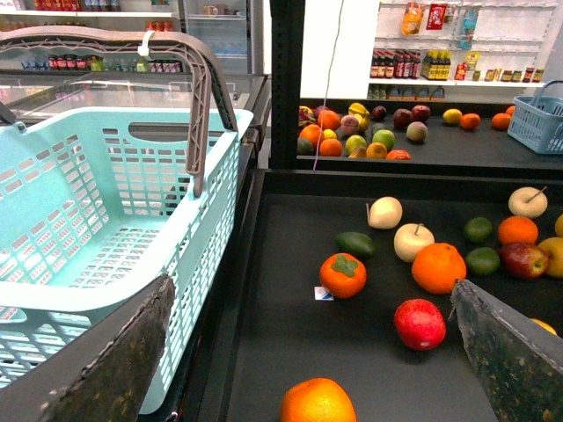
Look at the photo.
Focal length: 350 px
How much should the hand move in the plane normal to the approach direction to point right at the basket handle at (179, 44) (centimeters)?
left by 9.3, then up by 4.7
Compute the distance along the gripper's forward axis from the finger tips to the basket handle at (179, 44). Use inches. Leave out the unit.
9.6
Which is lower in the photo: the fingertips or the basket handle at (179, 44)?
the fingertips
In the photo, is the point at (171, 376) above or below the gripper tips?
below
